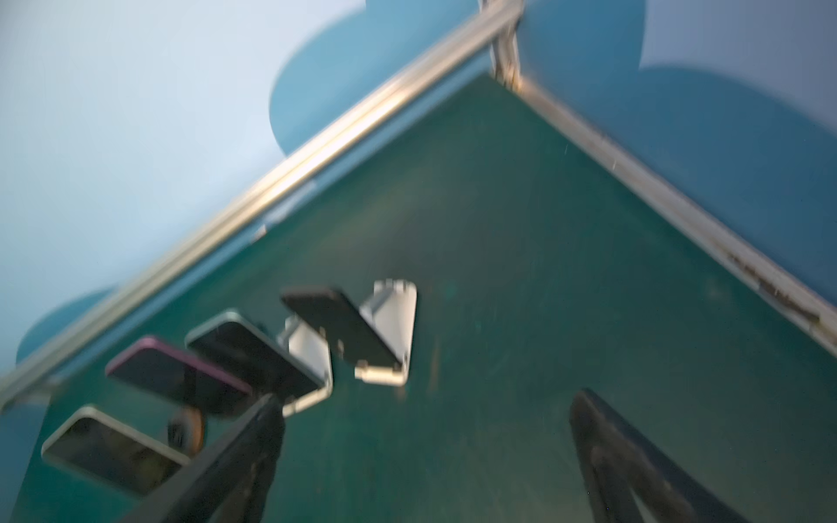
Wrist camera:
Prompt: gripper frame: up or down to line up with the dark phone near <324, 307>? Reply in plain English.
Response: Move down.

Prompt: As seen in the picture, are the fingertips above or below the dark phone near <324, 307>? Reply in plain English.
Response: In the picture, the fingertips are below the dark phone near <324, 307>.

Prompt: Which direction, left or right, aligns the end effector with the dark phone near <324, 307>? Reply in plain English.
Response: From what I can see, left.

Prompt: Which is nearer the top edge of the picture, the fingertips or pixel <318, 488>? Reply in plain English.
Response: The fingertips are nearer the top of the picture than pixel <318, 488>.

